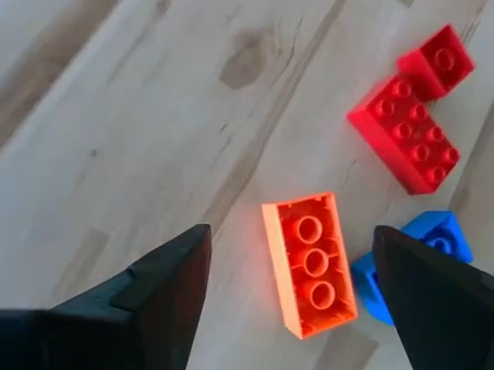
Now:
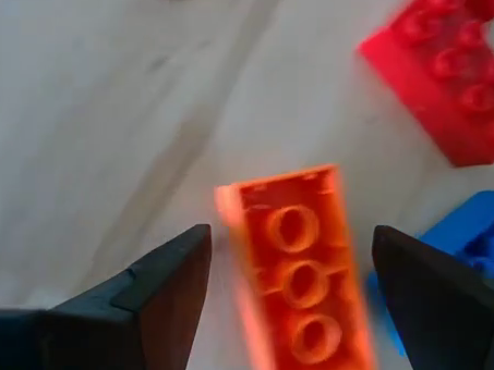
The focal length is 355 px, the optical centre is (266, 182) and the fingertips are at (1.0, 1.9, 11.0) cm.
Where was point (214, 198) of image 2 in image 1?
[261, 211]
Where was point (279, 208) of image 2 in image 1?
[300, 217]
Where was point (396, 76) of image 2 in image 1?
[371, 136]
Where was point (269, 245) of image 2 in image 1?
[294, 239]
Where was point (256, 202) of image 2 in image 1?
[287, 214]
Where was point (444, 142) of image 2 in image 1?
[401, 178]
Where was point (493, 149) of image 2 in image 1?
[432, 185]
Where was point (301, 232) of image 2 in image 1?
[313, 232]
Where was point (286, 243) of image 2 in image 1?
[304, 238]
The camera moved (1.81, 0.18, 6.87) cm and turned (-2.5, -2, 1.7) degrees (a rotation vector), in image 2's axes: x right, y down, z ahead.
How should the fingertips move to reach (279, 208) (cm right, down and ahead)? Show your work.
In image 1: (300, 217)
Lens distortion: small
With the camera's turn undone = (300, 217) rotated by (2.5, 2, -1.7) degrees = (313, 200)
Disparity in x = 313 − 279 = 34 px
Pixels from centre = 313 − 266 = 47 px
Depth = (focal length × move right − pixels from centre × move ahead) ÷ disparity = (355 × 1.81 − 47 × 6.87) ÷ 34 = (642.55 − 322.89) ÷ 34 = 319.66 ÷ 34 = 9.4 cm
Right of the camera = (x − centre x) × depth ÷ focal length = (279 − 266) × 9.4 ÷ 355 = 0.3 cm
Down from the camera = (y − centre y) × depth ÷ focal length = (208 − 182) × 9.4 ÷ 355 = 0.7 cm
Offset = (right, down, depth) − fingertips = (0.3, 0.7, 9.4) − (1.0, 1.9, 11.0) = (-0.7, -1.2, -1.6) cm
Would the fingertips close on that exact spot? maybe
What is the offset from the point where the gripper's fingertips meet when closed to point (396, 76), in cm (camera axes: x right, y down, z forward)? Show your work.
In image 1: (371, 136)
Lens distortion: small
With the camera's turn undone = (371, 136) rotated by (2.5, 2, -1.7) degrees = (384, 116)
Disparity in y = 116 − 76 = 40 px
Pixels from centre = 116 − 182 = -66 px
Depth = (focal length × move down − pixels from centre × move ahead) ÷ disparity = (355 × 0.18 − (-66) × 6.87) ÷ 40 = (63.9 − (-453.42)) ÷ 40 = 517.32 ÷ 40 = 12.9 cm
Right of the camera = (x − centre x) × depth ÷ focal length = (396 − 266) × 12.9 ÷ 355 = 4.7 cm
Down from the camera = (y − centre y) × depth ÷ focal length = (76 − 182) × 12.9 ÷ 355 = -3.9 cm
Offset = (right, down, depth) − fingertips = (4.7, -3.9, 12.9) − (1.0, 1.9, 11.0) = (3.7, -5.8, 1.9) cm
Would the fingertips close on that exact spot? no
